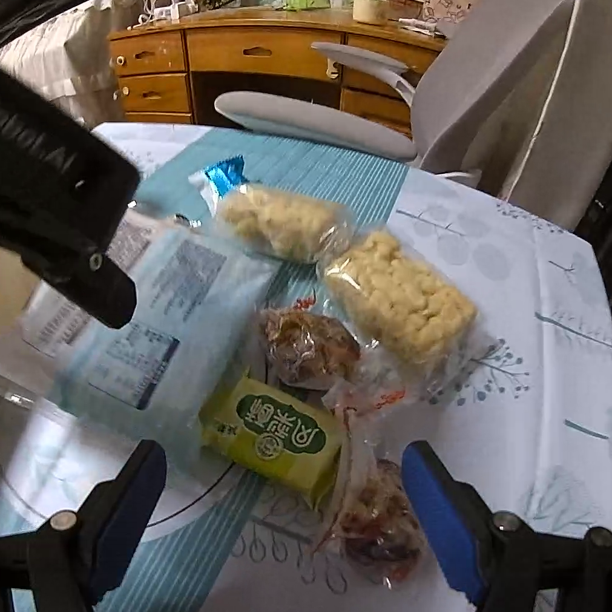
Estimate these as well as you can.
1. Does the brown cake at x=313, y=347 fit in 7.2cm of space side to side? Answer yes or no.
yes
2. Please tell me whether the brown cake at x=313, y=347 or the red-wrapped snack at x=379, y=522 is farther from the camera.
the brown cake
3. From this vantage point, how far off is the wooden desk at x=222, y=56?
about 88.3cm
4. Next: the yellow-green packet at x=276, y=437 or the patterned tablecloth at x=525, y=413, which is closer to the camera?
the yellow-green packet
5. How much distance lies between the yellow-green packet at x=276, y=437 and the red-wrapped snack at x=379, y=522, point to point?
about 5.9cm
